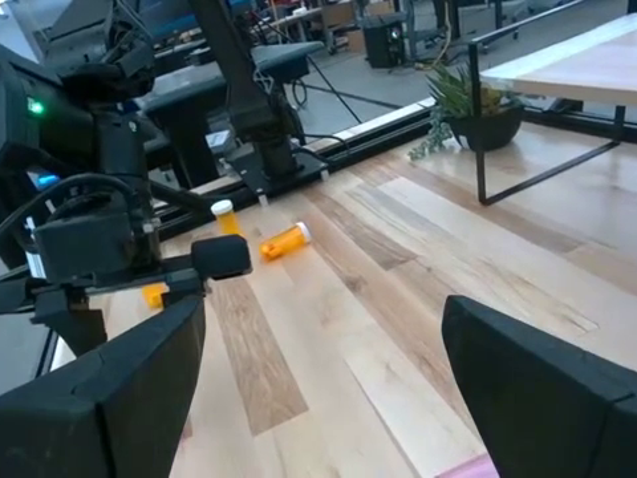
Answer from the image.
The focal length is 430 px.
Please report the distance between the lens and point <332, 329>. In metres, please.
The depth is 0.39 metres.
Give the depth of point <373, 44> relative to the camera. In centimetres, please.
I'd say 451 centimetres.
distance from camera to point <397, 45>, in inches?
176 inches.
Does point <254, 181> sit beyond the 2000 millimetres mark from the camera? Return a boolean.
False
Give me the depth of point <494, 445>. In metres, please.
That's 0.09 metres.
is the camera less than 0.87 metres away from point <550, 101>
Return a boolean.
True
